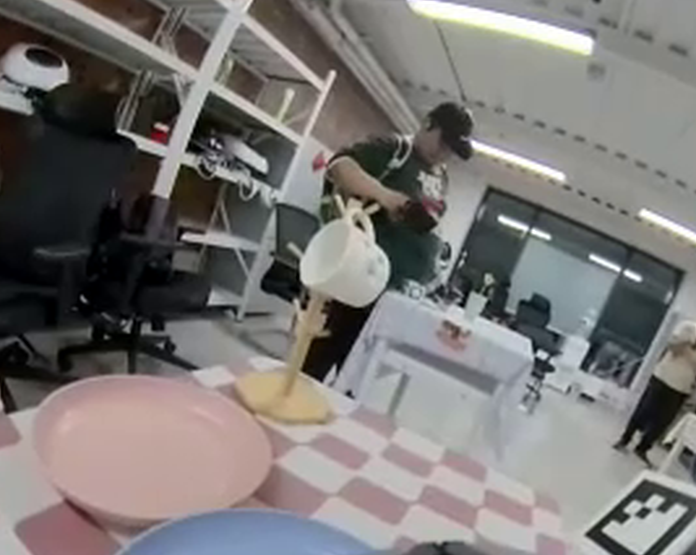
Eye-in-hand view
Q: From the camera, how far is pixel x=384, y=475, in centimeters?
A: About 50.1 cm.
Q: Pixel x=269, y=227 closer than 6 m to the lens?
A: Yes.
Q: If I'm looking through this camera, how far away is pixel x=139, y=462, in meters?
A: About 0.377 m.
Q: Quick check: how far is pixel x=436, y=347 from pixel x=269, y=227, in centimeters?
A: About 193.5 cm.
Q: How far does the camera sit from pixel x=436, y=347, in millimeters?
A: About 1350 mm.
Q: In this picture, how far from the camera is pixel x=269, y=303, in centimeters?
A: About 333.5 cm.
